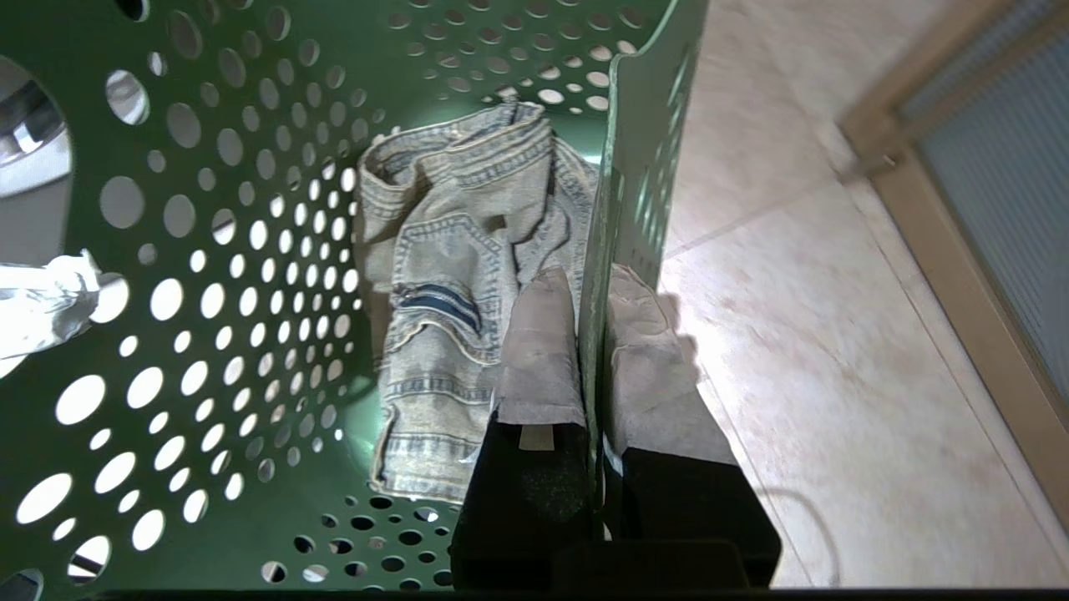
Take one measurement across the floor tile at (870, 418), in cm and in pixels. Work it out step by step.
Actual size ≈ 34.3 cm
Edge pixels: (761, 482), (949, 374)
Apparent size = √((949 - 761)² + (482 - 374)²) = 217 px
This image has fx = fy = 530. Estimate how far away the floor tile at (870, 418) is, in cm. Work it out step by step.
Depth = focal length × actual size / apparent size = 530 × 34.3 / 217 = 83.8 cm
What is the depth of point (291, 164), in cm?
27.5
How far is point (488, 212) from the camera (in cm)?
38.4
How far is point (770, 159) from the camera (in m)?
0.867
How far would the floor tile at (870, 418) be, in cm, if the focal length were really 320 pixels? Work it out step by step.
Depth = focal length × actual size / apparent size = 320 × 34.3 / 217 = 50.6 cm
